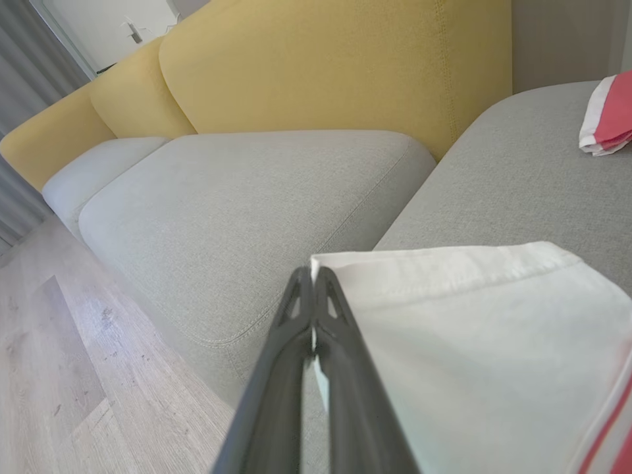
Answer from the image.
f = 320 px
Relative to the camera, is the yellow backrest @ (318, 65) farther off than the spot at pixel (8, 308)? Nope.
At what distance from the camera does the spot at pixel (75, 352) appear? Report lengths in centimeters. About 109.8 centimeters.
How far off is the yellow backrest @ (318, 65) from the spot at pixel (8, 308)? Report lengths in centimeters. About 204.4 centimeters.
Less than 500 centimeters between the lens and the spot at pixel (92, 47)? Yep.
